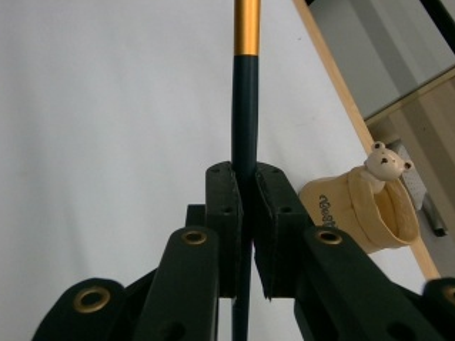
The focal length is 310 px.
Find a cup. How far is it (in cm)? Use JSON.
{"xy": [358, 213], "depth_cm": 25.5}
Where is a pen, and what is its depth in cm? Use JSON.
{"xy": [246, 106], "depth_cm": 9.4}
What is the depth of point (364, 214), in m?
0.251
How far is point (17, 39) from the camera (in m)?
0.219
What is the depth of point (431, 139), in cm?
128.3
